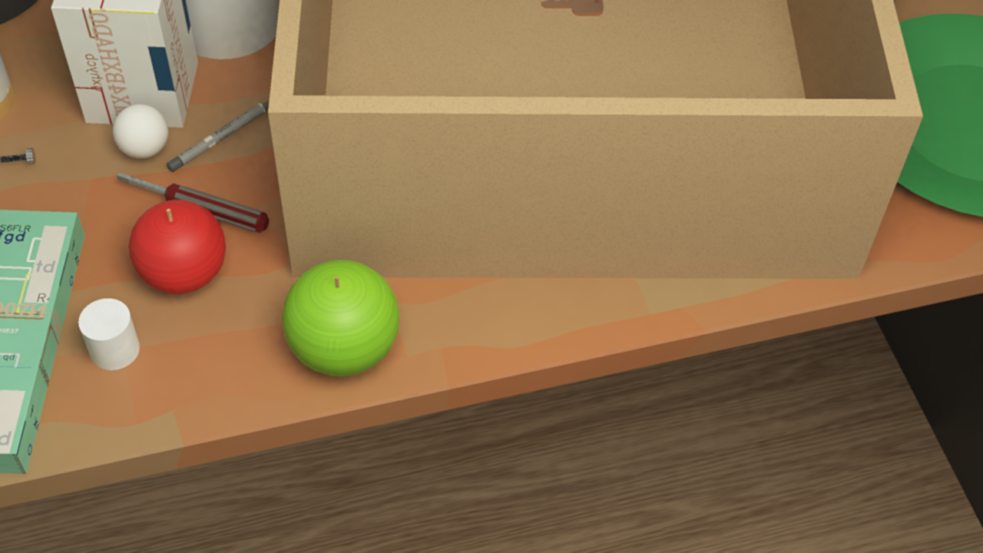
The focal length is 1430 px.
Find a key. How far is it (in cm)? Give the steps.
Location: (577, 6)
Endpoints: (544, 8), (603, 8)
Size in pixels = 603 − 544 = 59 px
True size ≈ 4.7 cm
Distance from the camera = focal length × true size / size in pixels = 1430 × 4.7 / 59 = 113.9 cm
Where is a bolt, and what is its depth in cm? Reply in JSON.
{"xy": [21, 157], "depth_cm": 105.3}
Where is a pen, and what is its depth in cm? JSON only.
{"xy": [217, 137], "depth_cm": 107.0}
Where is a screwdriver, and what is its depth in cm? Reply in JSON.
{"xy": [209, 203], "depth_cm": 102.2}
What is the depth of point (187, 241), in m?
0.952
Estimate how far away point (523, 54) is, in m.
1.134
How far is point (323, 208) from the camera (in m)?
0.943
